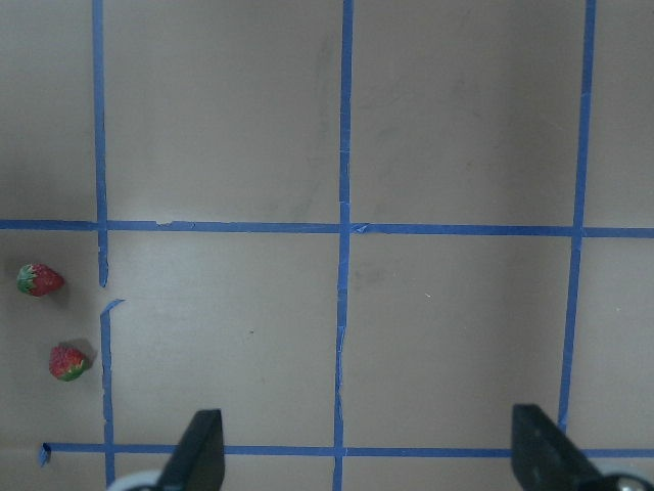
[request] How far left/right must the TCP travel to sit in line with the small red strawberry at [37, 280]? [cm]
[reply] 29.6 left
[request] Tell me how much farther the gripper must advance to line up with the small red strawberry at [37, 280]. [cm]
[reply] 29.4
